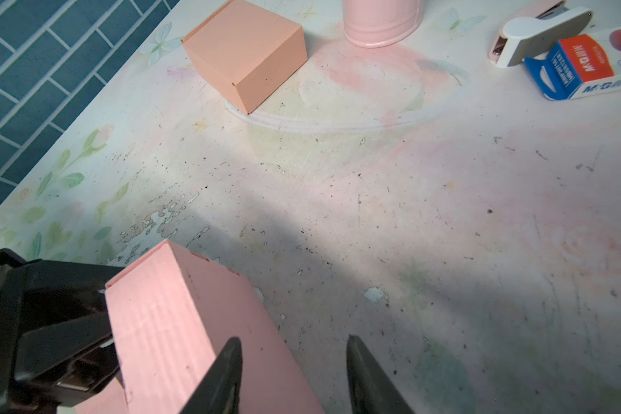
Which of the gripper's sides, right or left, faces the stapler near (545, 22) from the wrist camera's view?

right

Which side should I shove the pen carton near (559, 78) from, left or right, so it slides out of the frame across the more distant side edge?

right

